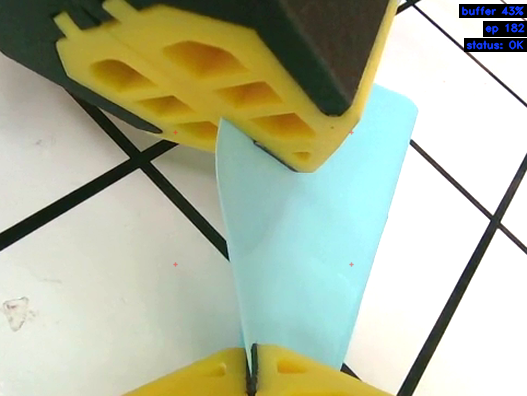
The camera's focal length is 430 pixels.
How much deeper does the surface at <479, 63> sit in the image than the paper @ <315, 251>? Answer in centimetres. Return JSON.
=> {"result_cm": 12}
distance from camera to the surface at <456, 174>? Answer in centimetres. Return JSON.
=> {"result_cm": 18}
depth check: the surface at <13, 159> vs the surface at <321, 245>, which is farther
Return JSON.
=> {"result": "surface at <321, 245>"}
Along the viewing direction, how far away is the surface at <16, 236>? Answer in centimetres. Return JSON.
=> {"result_cm": 10}
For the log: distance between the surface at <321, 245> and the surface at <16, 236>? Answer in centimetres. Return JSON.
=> {"result_cm": 8}
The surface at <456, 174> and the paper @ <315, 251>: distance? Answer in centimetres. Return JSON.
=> {"result_cm": 9}
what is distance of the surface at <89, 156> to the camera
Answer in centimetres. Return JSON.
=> {"result_cm": 12}
